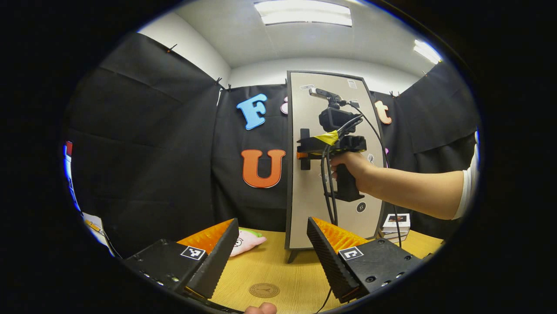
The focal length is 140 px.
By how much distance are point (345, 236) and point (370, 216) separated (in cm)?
43.8

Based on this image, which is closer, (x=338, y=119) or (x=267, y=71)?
(x=338, y=119)

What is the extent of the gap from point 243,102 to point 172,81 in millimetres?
652

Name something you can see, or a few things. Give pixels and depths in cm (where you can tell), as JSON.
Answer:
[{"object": "round brown coaster", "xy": [264, 290]}, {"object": "tall beige cabinet", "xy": [304, 205], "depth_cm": 42.4}, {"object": "wooden table", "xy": [278, 266]}]

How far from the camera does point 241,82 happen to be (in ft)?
5.789

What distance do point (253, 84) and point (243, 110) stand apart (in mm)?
963

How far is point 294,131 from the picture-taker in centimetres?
47.1

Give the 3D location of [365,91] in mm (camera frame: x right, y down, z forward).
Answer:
(400, -334, 474)

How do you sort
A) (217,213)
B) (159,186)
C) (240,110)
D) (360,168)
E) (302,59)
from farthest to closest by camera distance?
(302,59)
(240,110)
(217,213)
(159,186)
(360,168)

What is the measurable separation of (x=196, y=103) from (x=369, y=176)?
1096mm

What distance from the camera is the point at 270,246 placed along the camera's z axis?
58.5cm

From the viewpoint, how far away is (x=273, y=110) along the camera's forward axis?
1.066m

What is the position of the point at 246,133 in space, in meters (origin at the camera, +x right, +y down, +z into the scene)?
(-0.241, -0.201, 1.033)

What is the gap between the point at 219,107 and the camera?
1.064 m

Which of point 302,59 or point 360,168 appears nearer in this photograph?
point 360,168

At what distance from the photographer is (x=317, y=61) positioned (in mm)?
1644

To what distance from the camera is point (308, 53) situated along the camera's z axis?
1631 mm

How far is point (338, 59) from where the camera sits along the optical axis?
157.3 centimetres
